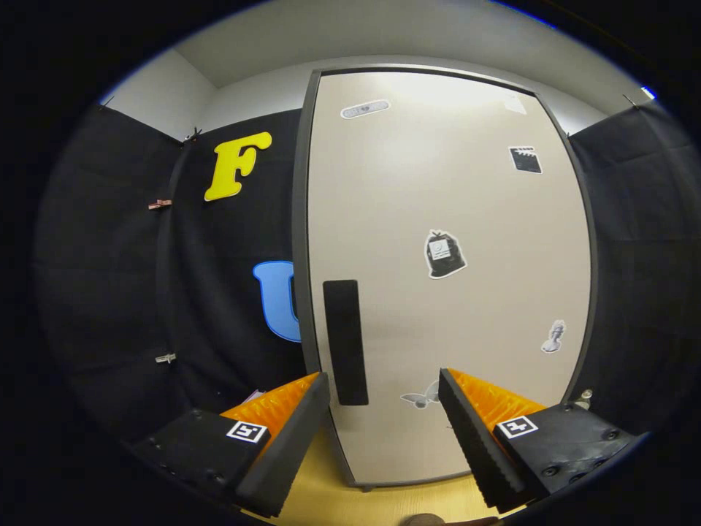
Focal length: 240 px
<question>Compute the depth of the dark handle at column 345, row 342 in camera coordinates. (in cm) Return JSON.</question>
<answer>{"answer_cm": 23.2}</answer>
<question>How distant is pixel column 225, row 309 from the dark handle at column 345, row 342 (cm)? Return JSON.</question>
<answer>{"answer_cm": 70.1}</answer>
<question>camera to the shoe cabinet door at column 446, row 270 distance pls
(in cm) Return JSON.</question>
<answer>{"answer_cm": 22.2}</answer>
